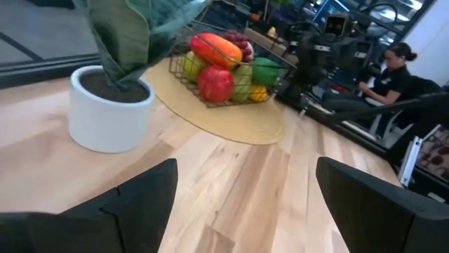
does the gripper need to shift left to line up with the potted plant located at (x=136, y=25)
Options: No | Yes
Yes
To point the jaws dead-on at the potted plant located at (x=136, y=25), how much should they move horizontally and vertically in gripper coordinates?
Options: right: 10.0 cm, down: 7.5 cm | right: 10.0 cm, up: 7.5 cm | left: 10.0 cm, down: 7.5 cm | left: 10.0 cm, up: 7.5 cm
left: 10.0 cm, up: 7.5 cm
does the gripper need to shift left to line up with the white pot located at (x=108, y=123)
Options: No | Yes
Yes
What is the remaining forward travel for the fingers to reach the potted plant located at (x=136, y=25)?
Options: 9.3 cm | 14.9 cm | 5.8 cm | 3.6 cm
14.9 cm
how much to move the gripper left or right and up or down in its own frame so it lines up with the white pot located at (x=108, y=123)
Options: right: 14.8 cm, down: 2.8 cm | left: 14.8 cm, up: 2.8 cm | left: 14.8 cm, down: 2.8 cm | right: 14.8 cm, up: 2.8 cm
left: 14.8 cm, down: 2.8 cm
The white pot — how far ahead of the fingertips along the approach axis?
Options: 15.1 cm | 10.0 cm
15.1 cm
